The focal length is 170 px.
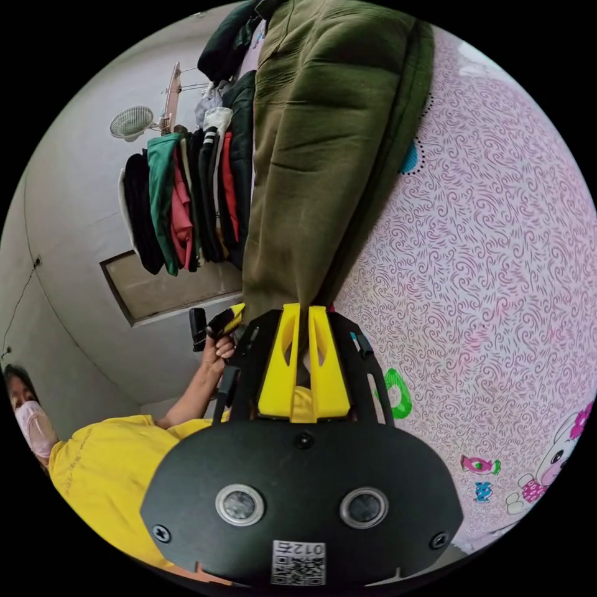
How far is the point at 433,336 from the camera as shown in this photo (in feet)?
0.450

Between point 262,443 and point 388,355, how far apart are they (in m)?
0.190

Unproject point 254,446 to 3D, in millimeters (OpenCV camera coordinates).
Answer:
(-14, 43, 41)

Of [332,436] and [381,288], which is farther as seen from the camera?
[381,288]

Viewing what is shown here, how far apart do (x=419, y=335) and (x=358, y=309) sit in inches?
3.42

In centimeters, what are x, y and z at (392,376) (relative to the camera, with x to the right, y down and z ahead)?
(11.5, 8.9, 18.7)

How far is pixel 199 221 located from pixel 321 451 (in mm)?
661

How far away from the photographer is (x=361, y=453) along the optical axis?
0.128ft

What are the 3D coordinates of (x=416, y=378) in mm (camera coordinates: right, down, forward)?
(130, 82, 157)

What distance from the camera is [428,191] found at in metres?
0.110

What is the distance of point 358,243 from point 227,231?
19.80 inches

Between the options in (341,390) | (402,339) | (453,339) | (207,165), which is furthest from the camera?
(207,165)

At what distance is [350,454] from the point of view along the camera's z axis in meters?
0.039

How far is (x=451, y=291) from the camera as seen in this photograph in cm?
11.7

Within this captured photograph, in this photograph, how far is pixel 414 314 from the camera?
15.4cm

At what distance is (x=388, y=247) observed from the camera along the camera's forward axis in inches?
6.48

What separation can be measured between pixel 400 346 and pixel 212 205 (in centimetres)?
62.6

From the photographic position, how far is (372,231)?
0.577ft

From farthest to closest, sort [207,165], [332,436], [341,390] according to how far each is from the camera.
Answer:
[207,165], [341,390], [332,436]

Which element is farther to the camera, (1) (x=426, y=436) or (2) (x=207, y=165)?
(2) (x=207, y=165)

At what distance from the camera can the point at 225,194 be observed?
48.3cm

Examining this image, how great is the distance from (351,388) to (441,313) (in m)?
0.128

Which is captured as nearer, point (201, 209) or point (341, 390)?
point (341, 390)
